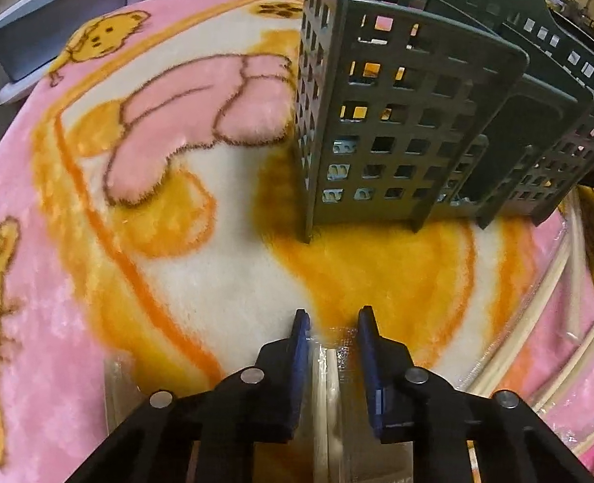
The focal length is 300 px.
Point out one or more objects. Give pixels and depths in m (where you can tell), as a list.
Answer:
- dark green slotted utensil basket (407, 135): 0.097 m
- pink bear blanket (37, 329)

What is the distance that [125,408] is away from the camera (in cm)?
9.5

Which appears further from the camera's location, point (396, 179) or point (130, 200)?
point (130, 200)

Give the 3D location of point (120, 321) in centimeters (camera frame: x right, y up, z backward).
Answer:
(-8.1, -3.5, -11.5)

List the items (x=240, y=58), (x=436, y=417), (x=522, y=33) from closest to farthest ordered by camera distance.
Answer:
(x=436, y=417)
(x=522, y=33)
(x=240, y=58)

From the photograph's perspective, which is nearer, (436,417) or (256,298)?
(436,417)

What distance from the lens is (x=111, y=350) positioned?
0.108 meters

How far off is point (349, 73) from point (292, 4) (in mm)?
398

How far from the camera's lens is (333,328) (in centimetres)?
12.1

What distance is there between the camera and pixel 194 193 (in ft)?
0.494

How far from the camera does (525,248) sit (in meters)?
0.151

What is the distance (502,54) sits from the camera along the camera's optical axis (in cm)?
6.2

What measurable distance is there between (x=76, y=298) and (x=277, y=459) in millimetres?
118

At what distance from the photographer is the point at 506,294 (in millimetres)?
133

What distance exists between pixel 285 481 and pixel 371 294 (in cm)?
9.0

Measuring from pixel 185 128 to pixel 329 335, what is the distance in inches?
6.02

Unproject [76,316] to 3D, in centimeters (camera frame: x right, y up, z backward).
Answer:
(-10.8, -3.5, -11.3)

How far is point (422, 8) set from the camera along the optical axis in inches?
4.10
